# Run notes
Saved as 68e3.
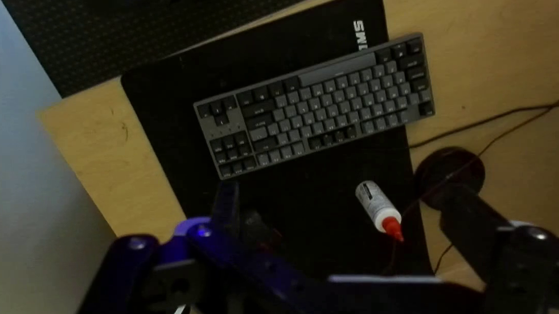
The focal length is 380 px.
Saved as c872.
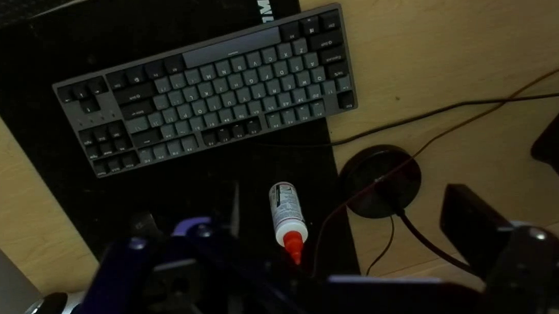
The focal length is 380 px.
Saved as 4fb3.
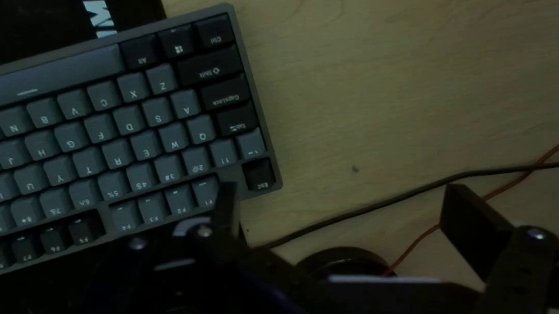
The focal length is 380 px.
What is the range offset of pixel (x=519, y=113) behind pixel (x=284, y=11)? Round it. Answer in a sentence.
It's 5 centimetres deeper.
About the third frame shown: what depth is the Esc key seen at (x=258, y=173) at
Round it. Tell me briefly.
Approximately 26 centimetres.
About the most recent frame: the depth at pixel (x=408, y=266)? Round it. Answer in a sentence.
The camera is 35 centimetres from pixel (x=408, y=266).
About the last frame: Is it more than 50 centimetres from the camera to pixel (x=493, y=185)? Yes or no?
no
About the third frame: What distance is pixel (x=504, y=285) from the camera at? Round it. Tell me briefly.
Roughly 9 centimetres from the viewpoint.
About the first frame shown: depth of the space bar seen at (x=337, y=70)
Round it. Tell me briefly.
57 centimetres, roughly.
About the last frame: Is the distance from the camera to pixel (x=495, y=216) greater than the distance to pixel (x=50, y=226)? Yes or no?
no
